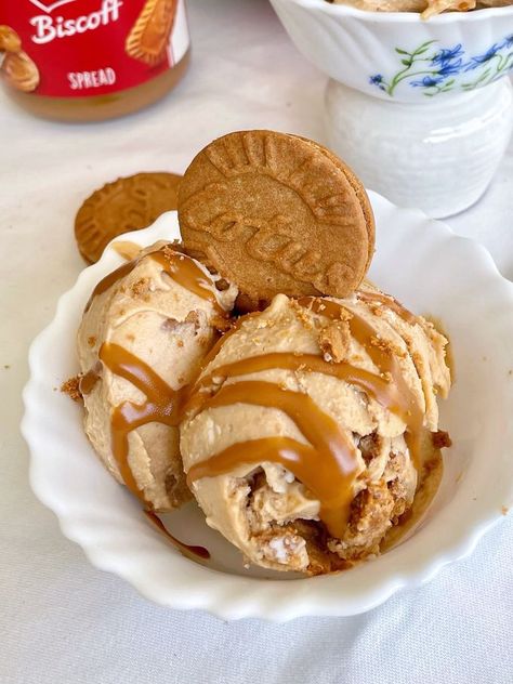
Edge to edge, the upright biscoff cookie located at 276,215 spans 48 mm.
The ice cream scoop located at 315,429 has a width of 64 mm.
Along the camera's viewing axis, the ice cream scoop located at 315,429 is 227 mm out.
